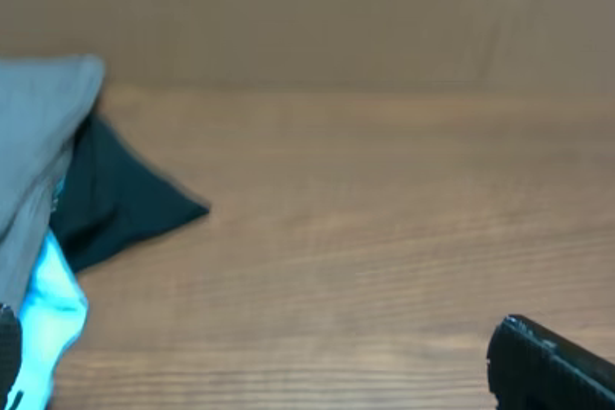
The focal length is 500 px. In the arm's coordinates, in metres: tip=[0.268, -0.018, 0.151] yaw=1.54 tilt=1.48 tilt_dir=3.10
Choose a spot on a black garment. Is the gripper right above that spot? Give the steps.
Black garment: at (121, 205)
Going straight down, the gripper lands: below the picture
Offset right in the picture ≈ -0.097 m
Offset up in the picture ≈ 0.243 m
Picture right, in the arm's axes = (cos(yaw), sin(yaw)) = (cos(1.54), sin(1.54)) = (0.031, 1.000)
Picture up, in the arm's axes = (-sin(yaw), cos(yaw)) = (-1.000, 0.031)
Move = offset right × picture right + offset up × picture up = -0.097 × (0.031, 1.000) + 0.243 × (-1.000, 0.031) = (-0.246, -0.089) m
Target = tip + move = (0.268, -0.018) + (-0.246, -0.089) = (0.022, -0.107) m
Distance to move = √((-0.246)² + (-0.089)²) = 0.262 m
Lined up (within 0.02 m)? 0.262 ≥ 0.02, so no
